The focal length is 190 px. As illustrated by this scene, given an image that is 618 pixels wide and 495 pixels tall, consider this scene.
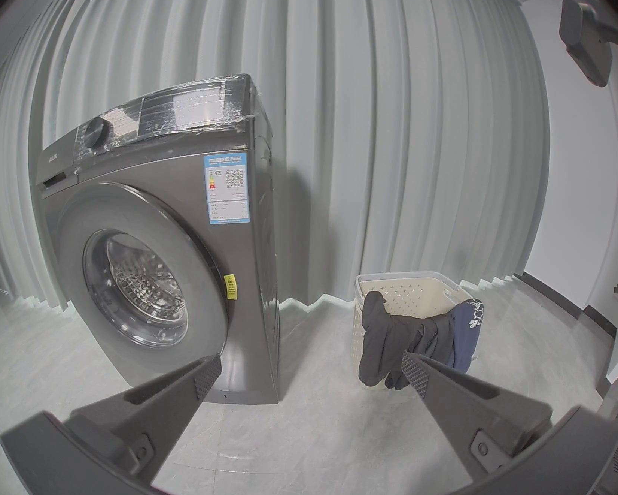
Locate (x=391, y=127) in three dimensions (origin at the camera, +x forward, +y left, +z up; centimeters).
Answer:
(78.5, -37.9, 56.0)

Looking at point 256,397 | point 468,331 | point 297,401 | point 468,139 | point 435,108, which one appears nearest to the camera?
point 468,331

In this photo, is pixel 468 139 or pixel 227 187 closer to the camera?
pixel 227 187

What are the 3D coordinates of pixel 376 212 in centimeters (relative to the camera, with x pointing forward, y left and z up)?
(95.0, -33.9, 17.7)

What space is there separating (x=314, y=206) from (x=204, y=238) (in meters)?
0.599

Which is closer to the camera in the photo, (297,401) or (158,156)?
(158,156)

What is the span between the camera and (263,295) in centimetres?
38.7

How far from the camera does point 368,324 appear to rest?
46.0cm

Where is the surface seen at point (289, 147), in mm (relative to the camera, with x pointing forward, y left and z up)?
(809, 87, 442)

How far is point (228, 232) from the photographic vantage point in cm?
31.1

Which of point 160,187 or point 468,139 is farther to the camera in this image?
point 468,139

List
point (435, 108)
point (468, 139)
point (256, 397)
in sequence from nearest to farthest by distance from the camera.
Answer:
point (256, 397), point (435, 108), point (468, 139)

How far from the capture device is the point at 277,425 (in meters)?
0.456

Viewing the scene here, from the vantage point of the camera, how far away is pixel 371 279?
67.5 cm

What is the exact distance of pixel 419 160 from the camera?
2.854 feet

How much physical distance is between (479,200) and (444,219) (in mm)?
298

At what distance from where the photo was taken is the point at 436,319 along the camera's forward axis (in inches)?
18.03

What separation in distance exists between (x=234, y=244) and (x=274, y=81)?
0.774m

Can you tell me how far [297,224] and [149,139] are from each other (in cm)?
70.0

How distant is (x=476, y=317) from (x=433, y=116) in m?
0.924

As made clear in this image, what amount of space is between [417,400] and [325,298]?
70.8 cm

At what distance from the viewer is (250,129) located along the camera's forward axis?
0.269 metres

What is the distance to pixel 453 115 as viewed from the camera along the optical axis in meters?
0.782
